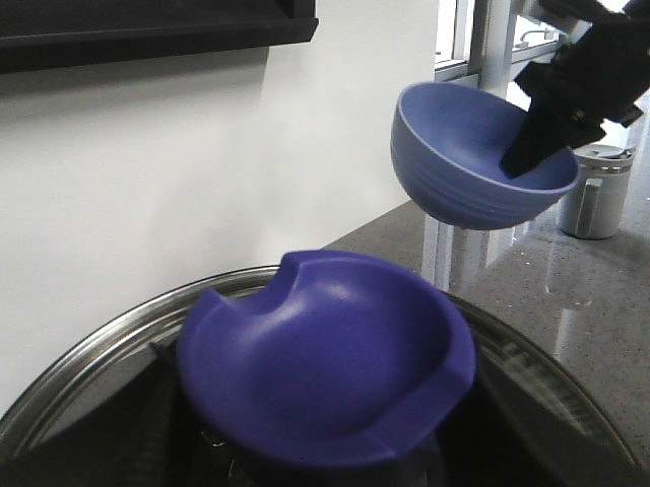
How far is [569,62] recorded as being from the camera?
37.1 centimetres

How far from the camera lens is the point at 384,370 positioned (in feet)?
0.305

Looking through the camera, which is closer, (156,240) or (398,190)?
(156,240)

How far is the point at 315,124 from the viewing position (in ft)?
2.128

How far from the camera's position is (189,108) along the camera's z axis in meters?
0.503

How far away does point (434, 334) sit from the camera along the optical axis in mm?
94

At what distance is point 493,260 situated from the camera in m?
0.699

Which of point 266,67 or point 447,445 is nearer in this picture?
point 447,445

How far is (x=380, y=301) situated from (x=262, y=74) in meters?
0.499

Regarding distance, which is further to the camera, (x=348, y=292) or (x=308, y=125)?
(x=308, y=125)

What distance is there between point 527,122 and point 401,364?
354mm

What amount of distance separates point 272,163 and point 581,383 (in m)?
0.403

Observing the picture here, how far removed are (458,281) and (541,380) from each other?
0.460m

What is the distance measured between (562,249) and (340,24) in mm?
439

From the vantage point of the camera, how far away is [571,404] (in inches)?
7.48

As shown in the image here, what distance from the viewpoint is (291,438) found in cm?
7.4

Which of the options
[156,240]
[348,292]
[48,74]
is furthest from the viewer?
[156,240]

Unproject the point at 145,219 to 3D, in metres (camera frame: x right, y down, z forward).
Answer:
(-0.179, -0.003, 0.500)

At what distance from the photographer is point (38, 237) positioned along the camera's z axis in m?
0.427

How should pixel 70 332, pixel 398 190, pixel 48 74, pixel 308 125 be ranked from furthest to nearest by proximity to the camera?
pixel 398 190, pixel 308 125, pixel 70 332, pixel 48 74

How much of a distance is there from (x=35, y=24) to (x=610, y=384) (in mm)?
565

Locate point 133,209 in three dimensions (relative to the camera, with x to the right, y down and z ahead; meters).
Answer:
(-0.186, -0.013, 0.487)

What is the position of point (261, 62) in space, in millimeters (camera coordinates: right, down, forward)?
(-71, -178, 556)
